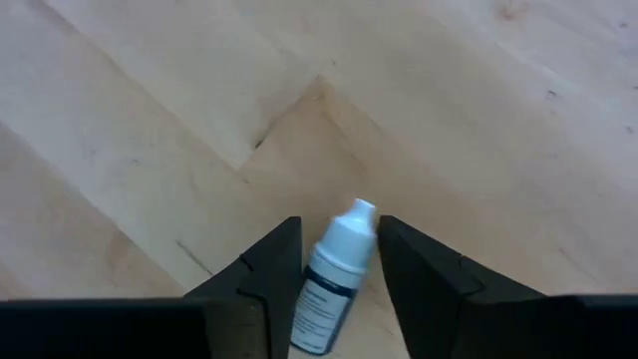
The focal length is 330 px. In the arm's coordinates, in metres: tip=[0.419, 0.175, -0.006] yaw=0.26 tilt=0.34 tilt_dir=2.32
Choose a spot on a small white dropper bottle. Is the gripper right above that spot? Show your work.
Small white dropper bottle: pixel (334, 279)
Going straight down, the gripper lands at: (349, 234)
Gap right in the image ≈ -0.004 m
Gap up in the image ≈ -0.011 m
Image right, in the arm's axes = (cos(yaw), sin(yaw)) = (cos(0.26), sin(0.26)) = (0.966, 0.257)
Image up, in the arm's axes = (-sin(yaw), cos(yaw)) = (-0.257, 0.966)
Move = gap right × image right + gap up × image up = -0.004 × (0.966, 0.257) + (-0.011) × (-0.257, 0.966) = (-0.001, -0.012) m
New position = tip + move = (0.419, 0.175) + (-0.001, -0.012) = (0.418, 0.163) m
Distance to move = √((-0.001)² + (-0.012)²) = 0.012 m
Lined up (within 0.02 m)? 0.012 < 0.02, so yes
